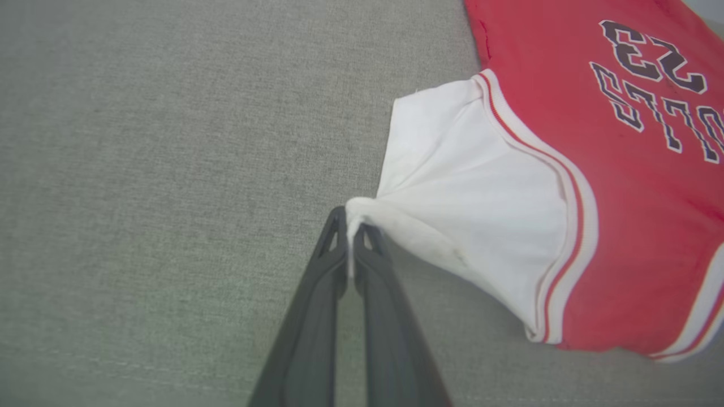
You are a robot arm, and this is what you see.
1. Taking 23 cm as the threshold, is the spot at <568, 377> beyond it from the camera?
No
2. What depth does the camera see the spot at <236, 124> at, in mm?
160
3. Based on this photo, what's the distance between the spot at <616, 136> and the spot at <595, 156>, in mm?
32
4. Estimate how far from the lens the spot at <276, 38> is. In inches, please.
7.6
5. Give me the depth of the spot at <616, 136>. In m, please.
0.172
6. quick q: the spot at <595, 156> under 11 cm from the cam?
No
